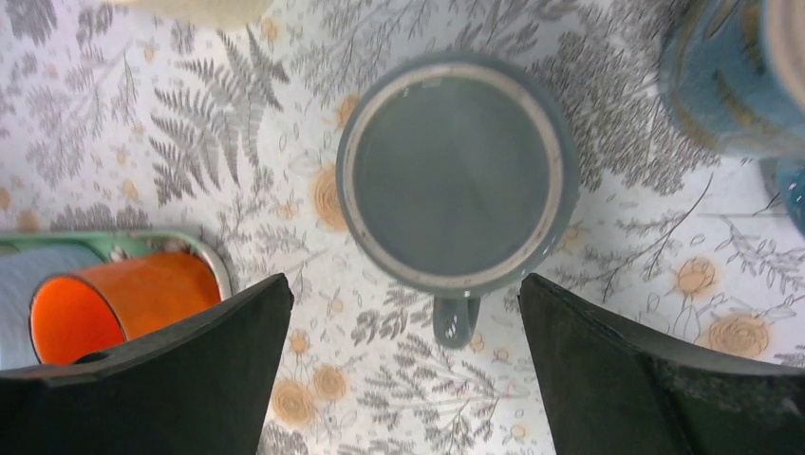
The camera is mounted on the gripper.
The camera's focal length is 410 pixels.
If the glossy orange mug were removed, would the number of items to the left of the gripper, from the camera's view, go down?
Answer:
yes
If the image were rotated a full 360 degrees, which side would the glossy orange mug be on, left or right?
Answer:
left
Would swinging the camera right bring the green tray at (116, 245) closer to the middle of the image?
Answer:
no
